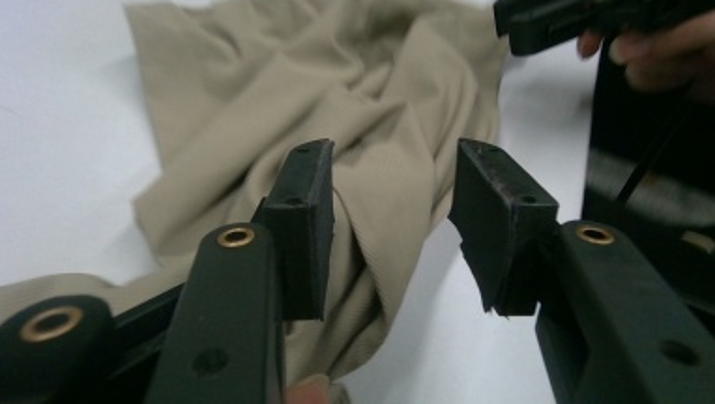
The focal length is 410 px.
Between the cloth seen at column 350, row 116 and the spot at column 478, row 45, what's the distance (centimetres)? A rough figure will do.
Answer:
13 cm
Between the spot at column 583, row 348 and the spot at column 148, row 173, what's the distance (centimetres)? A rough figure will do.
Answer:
19 cm
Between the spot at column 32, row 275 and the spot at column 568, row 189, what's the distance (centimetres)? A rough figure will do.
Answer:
26 cm
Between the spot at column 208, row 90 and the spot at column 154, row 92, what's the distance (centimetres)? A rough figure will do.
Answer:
3 cm
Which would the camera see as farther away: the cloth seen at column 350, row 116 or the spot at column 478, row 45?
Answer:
The spot at column 478, row 45
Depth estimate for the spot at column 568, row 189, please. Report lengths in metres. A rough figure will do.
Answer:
0.23 m
